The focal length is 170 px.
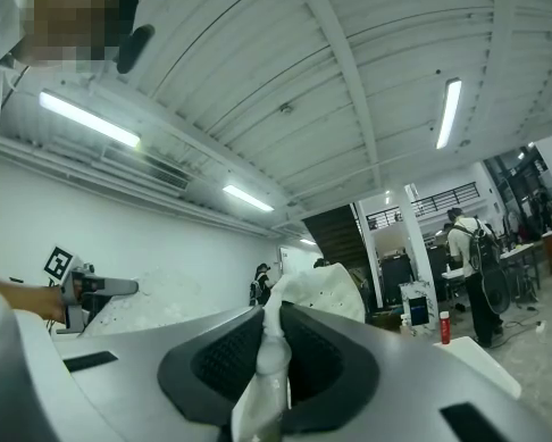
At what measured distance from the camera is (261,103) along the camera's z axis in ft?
5.257

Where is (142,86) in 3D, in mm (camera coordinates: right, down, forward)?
(-1296, -1295, 1151)

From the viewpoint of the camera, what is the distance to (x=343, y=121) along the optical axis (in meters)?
1.877

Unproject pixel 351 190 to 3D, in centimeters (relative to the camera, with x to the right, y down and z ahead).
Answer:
(166.6, -67.3, 358.2)

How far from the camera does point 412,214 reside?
2.726m

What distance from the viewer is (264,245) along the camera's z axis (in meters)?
4.975

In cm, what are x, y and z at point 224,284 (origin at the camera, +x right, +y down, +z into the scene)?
(-110.0, 136.0, 347.6)

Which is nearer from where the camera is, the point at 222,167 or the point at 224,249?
the point at 222,167

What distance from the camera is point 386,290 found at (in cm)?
290.2

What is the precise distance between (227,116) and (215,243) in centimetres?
262.2

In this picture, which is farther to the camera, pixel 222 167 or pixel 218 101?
pixel 222 167

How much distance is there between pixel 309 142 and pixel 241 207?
6.891 feet

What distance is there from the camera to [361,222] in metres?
3.690

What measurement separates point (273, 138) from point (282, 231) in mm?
3094

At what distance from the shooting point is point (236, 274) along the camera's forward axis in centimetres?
384.1

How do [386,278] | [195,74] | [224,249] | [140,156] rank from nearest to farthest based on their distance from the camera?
1. [195,74]
2. [140,156]
3. [386,278]
4. [224,249]

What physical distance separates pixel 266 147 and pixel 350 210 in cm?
274.3

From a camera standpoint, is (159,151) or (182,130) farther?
(159,151)

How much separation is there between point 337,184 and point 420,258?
6.825 ft

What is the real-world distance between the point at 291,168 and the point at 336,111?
1180 millimetres

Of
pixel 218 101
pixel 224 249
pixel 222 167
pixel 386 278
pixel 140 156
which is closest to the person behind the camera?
pixel 218 101

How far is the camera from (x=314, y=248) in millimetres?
7200

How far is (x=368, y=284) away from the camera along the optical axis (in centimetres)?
330.1
